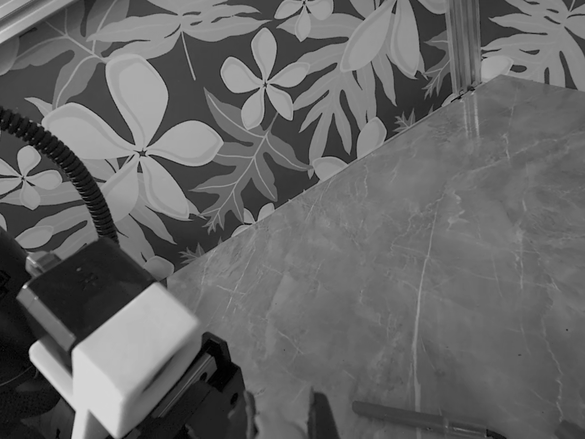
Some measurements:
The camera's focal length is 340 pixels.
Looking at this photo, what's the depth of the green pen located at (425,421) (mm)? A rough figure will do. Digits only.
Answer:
297
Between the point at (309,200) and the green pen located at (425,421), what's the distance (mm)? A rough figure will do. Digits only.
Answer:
371
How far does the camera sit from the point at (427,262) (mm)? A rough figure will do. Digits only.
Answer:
419
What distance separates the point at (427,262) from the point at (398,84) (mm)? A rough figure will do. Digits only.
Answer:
384
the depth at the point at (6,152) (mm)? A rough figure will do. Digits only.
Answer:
470
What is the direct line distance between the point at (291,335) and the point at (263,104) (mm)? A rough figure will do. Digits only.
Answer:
364
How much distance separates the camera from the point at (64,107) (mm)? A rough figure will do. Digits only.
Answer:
473
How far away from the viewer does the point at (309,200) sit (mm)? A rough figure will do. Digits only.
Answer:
601
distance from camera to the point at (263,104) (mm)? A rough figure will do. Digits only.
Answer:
586
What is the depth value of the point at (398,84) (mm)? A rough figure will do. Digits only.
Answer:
668
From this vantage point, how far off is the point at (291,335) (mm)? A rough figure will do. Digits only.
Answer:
418
